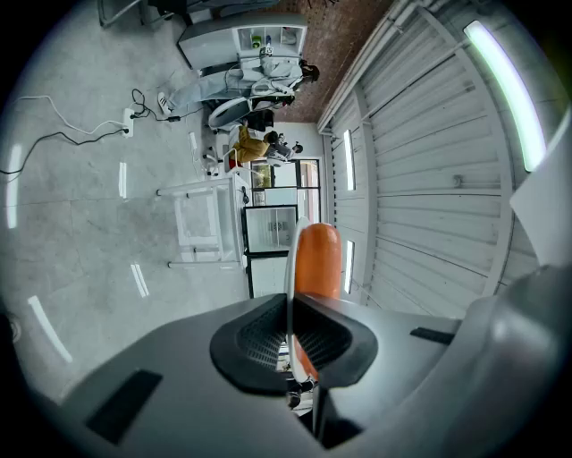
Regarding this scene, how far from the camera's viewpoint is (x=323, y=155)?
3.668 meters

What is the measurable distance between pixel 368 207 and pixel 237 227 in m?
2.092

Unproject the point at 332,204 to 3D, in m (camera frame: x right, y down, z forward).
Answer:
(1.331, -0.722, 3.851)

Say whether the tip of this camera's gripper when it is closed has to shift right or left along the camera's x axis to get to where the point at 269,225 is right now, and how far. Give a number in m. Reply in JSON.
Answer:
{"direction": "left", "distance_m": 0.180}

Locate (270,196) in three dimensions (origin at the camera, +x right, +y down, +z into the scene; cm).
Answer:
(-43.0, -83.3, 339.5)

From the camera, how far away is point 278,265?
109.3 cm

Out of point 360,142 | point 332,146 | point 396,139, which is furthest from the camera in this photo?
point 332,146

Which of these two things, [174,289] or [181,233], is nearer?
[174,289]

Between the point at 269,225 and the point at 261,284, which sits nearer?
the point at 261,284

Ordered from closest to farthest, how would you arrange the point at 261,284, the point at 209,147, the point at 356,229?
the point at 261,284, the point at 209,147, the point at 356,229

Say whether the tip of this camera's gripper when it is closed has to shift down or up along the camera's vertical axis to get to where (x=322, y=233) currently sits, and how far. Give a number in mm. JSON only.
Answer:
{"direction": "up", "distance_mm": 50}

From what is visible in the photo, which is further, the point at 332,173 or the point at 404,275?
the point at 332,173

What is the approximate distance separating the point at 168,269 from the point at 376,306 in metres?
3.223

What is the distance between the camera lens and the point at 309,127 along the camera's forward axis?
346.3cm

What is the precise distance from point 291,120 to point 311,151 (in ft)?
3.528

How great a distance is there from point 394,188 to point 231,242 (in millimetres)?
2320

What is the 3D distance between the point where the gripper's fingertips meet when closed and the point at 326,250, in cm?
4.3

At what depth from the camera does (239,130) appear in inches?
64.65

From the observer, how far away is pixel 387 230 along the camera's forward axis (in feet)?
6.259

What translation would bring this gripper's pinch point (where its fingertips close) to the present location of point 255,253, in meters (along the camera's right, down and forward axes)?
(-0.277, 0.157, 0.999)

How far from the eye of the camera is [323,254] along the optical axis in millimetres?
113

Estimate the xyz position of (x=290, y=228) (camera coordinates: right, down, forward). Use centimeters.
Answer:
(2.9, -0.2, 132.7)

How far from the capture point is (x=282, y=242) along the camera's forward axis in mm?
1345

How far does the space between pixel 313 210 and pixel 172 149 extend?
372.2 cm

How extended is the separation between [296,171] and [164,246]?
147.23 inches

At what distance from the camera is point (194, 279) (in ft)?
4.641

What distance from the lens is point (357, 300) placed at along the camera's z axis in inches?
98.84
